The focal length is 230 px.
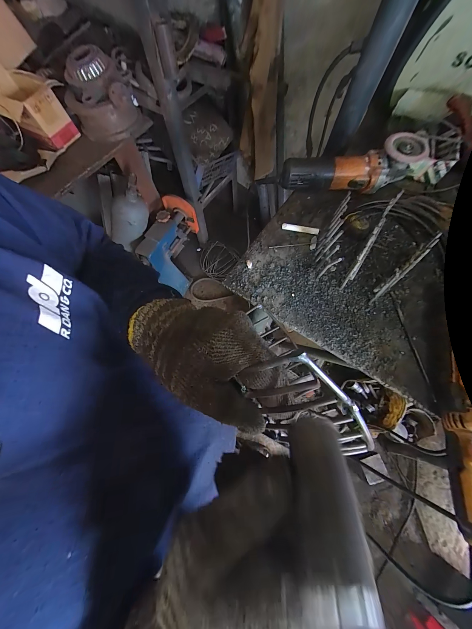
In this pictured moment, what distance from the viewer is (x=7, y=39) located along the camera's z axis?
71.3 cm

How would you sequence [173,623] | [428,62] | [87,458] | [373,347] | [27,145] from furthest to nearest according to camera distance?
[27,145], [428,62], [373,347], [87,458], [173,623]

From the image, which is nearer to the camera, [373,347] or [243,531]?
[243,531]

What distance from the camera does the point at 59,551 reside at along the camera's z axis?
129mm

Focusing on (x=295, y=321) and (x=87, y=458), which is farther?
(x=295, y=321)

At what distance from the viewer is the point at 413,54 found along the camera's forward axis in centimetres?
51.0

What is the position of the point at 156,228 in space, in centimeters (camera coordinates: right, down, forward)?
(-39.9, -42.7, 113.6)

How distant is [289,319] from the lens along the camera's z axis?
16.58 inches

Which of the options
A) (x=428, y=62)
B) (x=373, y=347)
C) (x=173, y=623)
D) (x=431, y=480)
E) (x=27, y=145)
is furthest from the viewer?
(x=431, y=480)

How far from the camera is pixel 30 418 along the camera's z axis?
14.1cm

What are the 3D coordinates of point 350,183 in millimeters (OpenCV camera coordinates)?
(252, -290, 502)

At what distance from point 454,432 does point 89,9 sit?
66.05 inches

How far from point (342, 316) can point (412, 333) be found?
125 mm

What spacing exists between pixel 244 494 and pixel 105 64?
109.6 centimetres

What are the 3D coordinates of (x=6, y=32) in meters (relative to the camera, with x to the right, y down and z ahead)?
(-0.712, -0.875, 0.705)

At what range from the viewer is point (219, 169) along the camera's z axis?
1143 millimetres

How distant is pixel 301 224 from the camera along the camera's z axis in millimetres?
501

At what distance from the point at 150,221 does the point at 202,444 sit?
1.192 m

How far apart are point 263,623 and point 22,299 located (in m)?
0.216

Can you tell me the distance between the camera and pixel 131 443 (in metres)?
0.208

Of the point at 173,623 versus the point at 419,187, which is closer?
the point at 173,623

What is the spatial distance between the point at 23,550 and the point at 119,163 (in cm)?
107.1

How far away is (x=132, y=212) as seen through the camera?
0.981 metres
